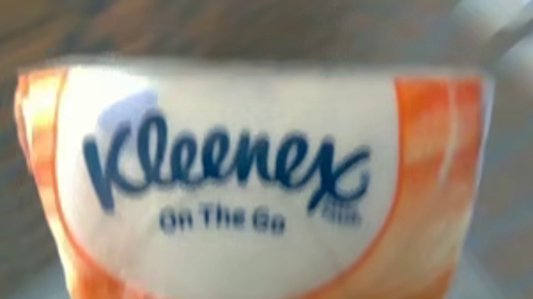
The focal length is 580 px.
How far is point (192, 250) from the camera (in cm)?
6.4
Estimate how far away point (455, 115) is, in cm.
6.4
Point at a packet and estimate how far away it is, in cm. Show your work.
Position in the image: (255, 191)
Opposite edges: (66, 272), (454, 272)
Size in the image = 454 - 66 = 388 px
True size ≈ 4.6 cm
Depth = focal length * true size / size in the image = 580 * 4.6 / 388 = 6.9 cm
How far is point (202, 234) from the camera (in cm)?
6.4
